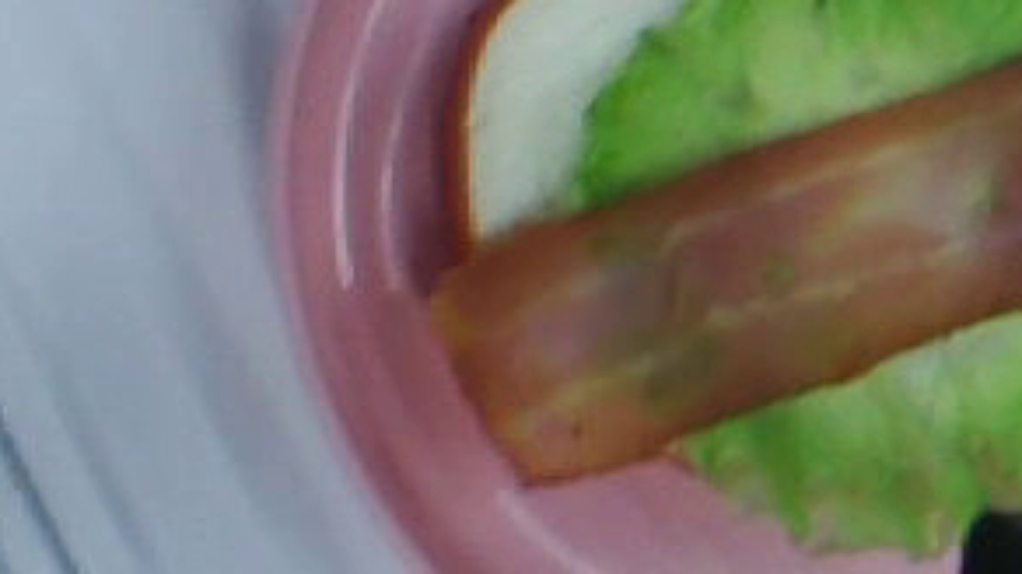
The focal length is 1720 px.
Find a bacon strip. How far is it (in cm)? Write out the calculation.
Location: (768, 274)
Endpoints: (745, 151), (826, 382)
Span in pixels = √((826 - 745)² + (382 - 151)²) = 245 px
Real span ≈ 4.3 cm
Depth = focal length × real span / span in pixels = 1720 × 4.3 / 245 = 30.2 cm
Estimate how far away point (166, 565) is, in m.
0.32
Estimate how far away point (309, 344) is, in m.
0.31
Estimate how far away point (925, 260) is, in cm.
30.1
